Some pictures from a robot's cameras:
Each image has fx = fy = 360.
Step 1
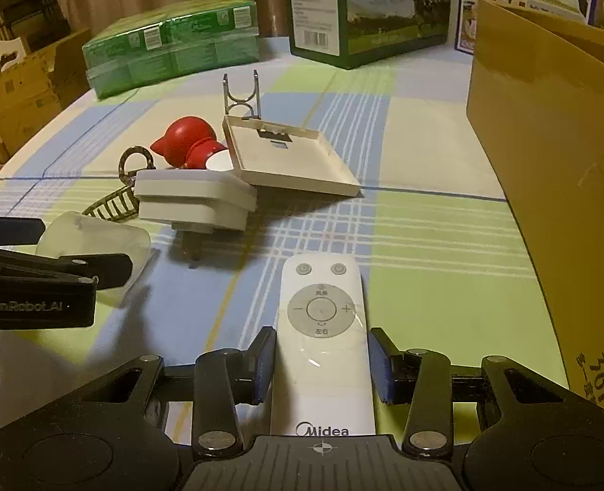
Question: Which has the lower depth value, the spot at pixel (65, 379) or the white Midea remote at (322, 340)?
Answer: white Midea remote at (322, 340)

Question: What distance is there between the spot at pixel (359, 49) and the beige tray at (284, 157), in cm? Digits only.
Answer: 27.8

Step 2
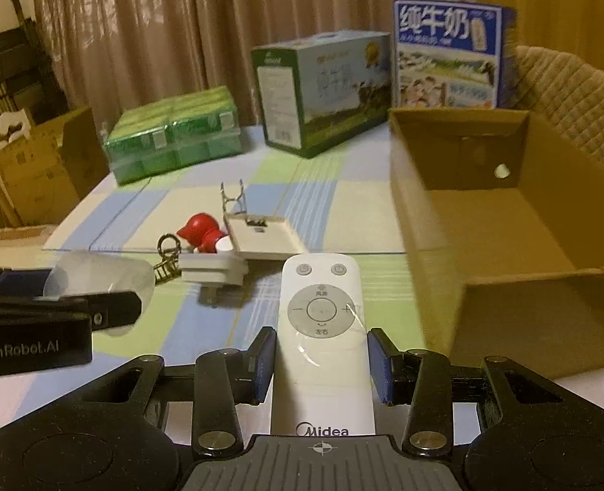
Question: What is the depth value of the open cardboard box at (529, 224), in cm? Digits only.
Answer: 41.4

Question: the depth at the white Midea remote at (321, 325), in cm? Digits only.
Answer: 14.2

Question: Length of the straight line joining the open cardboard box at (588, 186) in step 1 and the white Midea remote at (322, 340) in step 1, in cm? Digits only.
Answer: 13.8

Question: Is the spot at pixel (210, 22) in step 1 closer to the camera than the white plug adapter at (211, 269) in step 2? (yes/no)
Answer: no

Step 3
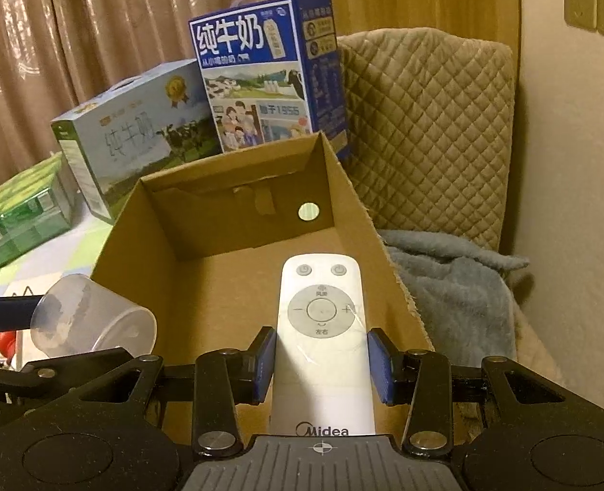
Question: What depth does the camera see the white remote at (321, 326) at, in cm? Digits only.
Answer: 14.2

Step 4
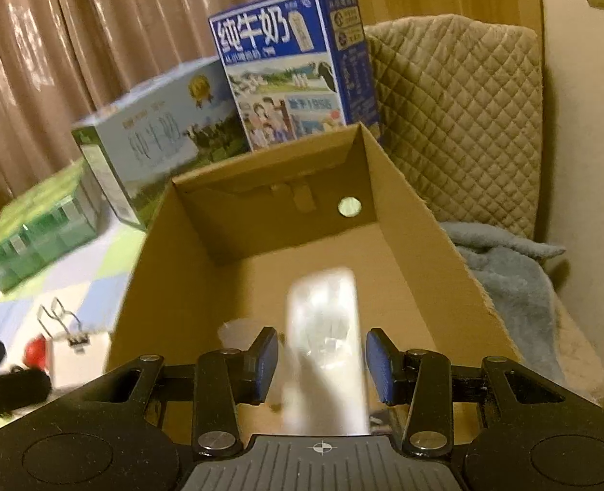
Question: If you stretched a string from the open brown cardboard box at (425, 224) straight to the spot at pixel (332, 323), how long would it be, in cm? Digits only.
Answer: 12.8

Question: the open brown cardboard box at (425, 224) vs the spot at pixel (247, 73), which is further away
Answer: spot at pixel (247, 73)

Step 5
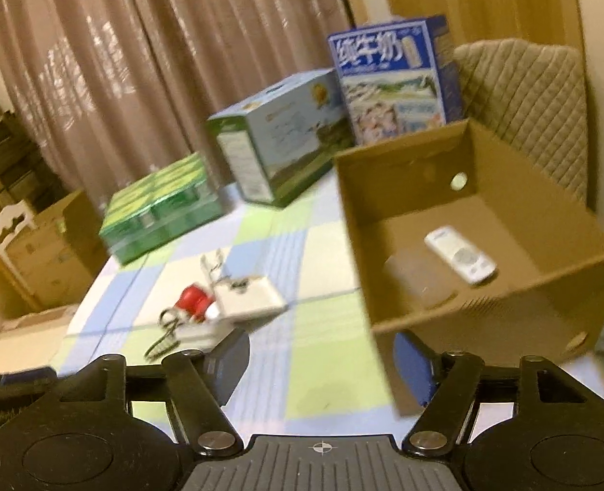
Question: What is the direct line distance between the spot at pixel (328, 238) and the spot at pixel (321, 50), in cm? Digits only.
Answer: 118.7

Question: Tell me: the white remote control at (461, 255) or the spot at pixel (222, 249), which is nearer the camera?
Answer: white remote control at (461, 255)

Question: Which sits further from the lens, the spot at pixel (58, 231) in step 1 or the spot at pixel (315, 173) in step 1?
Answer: spot at pixel (315, 173) in step 1

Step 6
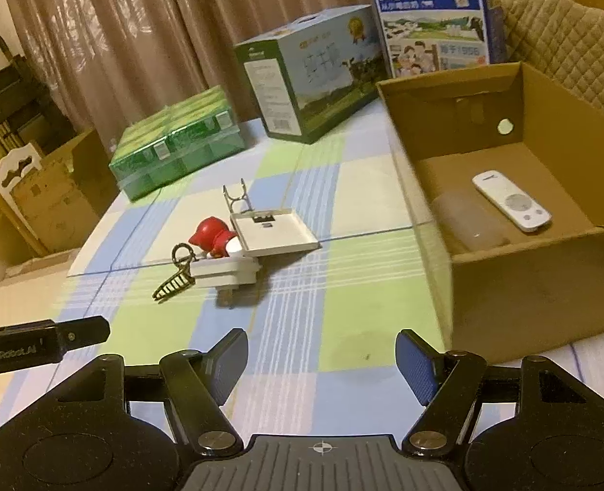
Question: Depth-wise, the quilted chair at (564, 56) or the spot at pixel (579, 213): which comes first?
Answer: spot at pixel (579, 213)

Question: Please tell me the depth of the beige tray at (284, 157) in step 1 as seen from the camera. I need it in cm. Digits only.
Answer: 25.3

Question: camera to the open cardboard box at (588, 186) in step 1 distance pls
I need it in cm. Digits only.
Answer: 12.4

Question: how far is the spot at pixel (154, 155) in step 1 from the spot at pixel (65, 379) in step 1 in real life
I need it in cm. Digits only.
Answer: 22.3

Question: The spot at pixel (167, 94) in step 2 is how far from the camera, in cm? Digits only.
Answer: 157.4

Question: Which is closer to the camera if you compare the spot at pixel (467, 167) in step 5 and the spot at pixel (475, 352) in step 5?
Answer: spot at pixel (475, 352) in step 5

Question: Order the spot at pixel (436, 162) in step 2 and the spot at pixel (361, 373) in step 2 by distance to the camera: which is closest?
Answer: spot at pixel (361, 373) in step 2

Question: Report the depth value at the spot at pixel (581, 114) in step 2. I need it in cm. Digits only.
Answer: 59.0

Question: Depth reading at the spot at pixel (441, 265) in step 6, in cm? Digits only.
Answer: 21.0

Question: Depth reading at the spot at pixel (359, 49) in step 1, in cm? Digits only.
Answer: 42.7

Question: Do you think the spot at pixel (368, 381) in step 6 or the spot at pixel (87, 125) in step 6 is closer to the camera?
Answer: spot at pixel (368, 381) in step 6

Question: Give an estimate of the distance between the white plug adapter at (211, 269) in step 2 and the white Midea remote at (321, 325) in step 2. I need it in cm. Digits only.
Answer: 23.2

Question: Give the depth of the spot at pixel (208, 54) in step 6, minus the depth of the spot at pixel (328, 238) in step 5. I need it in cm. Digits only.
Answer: 78.8

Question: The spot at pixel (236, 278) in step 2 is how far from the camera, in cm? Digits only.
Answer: 36.5

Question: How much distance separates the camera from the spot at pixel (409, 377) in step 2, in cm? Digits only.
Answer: 9.4

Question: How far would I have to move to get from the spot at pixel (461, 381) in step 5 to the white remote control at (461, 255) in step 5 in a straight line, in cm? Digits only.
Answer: 37.4

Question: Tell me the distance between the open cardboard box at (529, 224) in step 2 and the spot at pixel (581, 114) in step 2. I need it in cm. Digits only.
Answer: 44.9

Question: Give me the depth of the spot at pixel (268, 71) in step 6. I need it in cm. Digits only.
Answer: 56.1

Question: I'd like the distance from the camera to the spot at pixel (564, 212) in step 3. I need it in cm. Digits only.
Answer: 58.8

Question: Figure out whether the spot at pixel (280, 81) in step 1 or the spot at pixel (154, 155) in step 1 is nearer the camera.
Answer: spot at pixel (154, 155) in step 1

